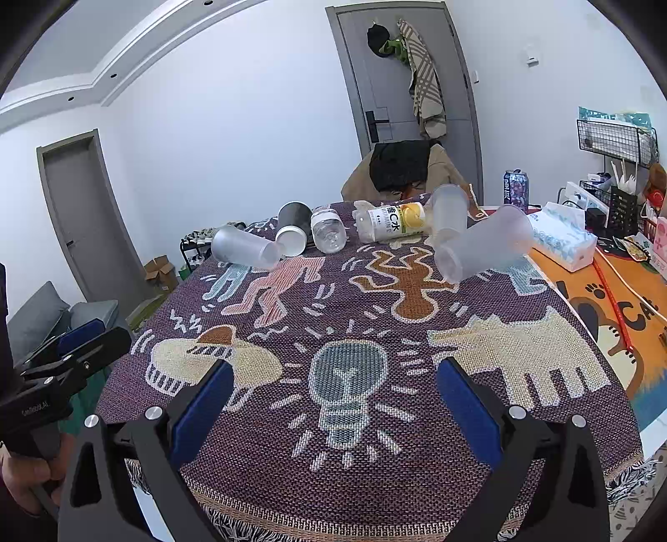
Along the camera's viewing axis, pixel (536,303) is 24.8 cm out.
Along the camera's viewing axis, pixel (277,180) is 182.2 cm out.
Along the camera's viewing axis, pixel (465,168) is 156.2 cm out.
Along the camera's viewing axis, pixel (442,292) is 31.7 cm out.
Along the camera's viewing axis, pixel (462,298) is 29.6 cm out.
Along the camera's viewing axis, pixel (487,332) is 23.8 cm out.
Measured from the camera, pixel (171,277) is 237.0 cm away.
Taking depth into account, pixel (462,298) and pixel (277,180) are 183.5 cm apart.
